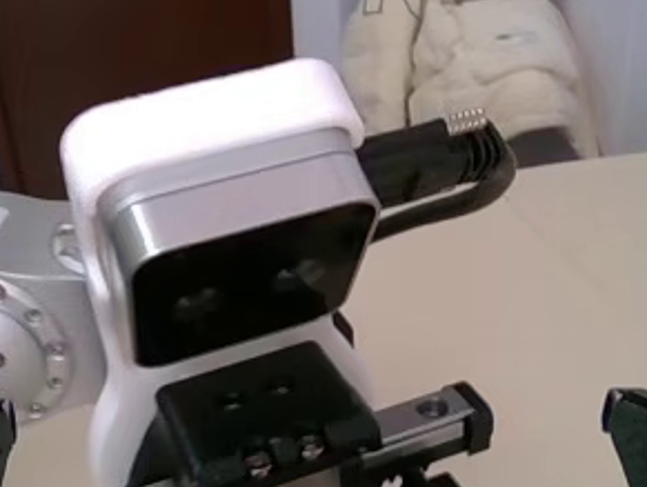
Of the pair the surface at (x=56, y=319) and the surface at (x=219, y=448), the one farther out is the surface at (x=56, y=319).
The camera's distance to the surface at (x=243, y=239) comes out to 13 cm.
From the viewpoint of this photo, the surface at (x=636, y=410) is 9 cm away.
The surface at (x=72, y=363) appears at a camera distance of 23 cm.
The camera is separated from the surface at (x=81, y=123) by 14 cm.
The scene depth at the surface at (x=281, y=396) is 15 cm.
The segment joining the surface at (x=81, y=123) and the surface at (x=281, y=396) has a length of 6 cm.
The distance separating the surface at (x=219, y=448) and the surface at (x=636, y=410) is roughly 7 cm.
